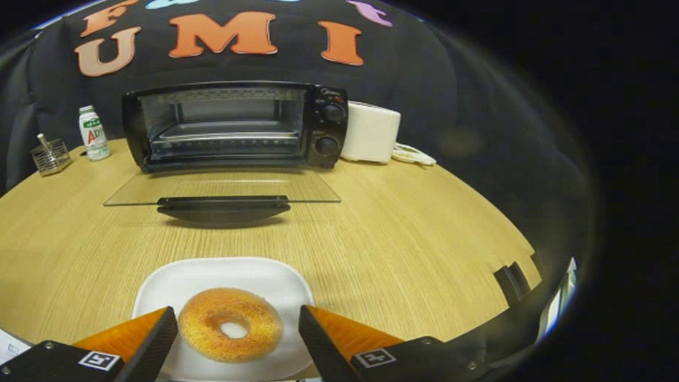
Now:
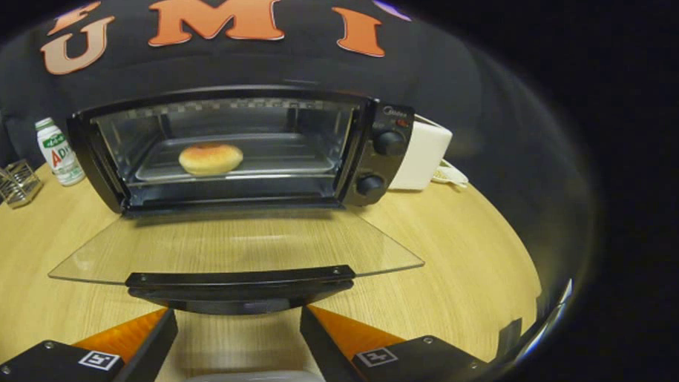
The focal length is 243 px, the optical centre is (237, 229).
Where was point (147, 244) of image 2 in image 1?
[160, 185]
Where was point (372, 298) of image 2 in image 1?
[329, 215]
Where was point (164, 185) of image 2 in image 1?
[178, 142]
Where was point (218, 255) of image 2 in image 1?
[212, 189]
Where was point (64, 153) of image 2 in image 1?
[98, 133]
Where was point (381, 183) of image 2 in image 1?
[334, 143]
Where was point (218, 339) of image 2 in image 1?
[204, 231]
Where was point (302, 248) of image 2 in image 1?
[274, 186]
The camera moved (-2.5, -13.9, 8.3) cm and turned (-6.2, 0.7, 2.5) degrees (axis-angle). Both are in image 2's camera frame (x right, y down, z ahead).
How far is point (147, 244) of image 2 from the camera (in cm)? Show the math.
Same point in image 1: (160, 185)
Lens distortion: too large to triangulate
Estimated depth ≈ 28.3 cm
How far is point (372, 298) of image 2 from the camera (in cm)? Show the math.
Same point in image 1: (329, 215)
Lens distortion: too large to triangulate
Estimated depth ≈ 21.1 cm
